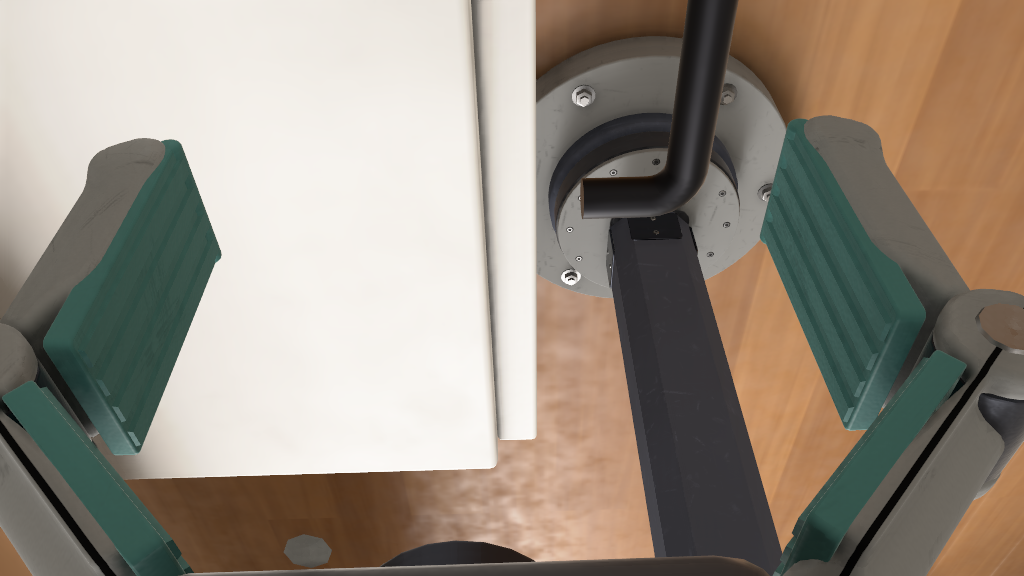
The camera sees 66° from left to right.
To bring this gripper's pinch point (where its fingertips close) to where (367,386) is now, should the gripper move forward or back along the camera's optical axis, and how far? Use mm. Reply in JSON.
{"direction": "forward", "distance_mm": 126}

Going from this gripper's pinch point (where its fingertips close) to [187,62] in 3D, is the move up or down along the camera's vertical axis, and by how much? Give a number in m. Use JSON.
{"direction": "up", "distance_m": 0.034}

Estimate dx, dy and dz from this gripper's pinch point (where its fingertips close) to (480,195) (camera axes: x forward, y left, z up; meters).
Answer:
(0.076, 0.004, 0.007)

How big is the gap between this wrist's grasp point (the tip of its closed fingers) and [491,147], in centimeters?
7.6

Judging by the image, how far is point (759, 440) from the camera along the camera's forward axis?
4.585 feet

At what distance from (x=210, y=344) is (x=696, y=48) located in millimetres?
170

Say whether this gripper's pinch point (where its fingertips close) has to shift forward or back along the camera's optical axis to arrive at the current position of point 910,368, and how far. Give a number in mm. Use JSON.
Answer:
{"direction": "back", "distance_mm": 28}

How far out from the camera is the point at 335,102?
188 millimetres

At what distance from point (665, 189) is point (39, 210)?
0.18 meters

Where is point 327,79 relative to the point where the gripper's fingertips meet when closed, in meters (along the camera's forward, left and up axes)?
(0.049, 0.039, 0.031)

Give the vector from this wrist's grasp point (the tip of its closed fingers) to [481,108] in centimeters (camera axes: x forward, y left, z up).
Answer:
(6.6, 0.4, 2.8)

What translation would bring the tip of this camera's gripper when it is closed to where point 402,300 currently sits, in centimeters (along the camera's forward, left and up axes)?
(9.9, 2.8, -2.1)

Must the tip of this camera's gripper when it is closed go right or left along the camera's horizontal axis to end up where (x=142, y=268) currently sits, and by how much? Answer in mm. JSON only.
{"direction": "left", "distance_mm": 49}

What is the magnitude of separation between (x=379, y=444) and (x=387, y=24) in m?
0.16

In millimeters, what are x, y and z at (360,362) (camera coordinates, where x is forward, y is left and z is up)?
(253, 48, -24)

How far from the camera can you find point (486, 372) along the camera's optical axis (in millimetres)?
258

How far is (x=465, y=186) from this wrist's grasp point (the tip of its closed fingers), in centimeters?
7.2

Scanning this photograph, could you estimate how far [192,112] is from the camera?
0.19m

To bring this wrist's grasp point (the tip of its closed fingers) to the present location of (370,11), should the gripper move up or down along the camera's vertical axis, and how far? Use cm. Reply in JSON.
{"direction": "up", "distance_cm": 4.3}

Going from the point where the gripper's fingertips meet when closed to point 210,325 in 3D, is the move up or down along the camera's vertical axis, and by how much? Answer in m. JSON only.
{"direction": "down", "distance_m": 0.029}
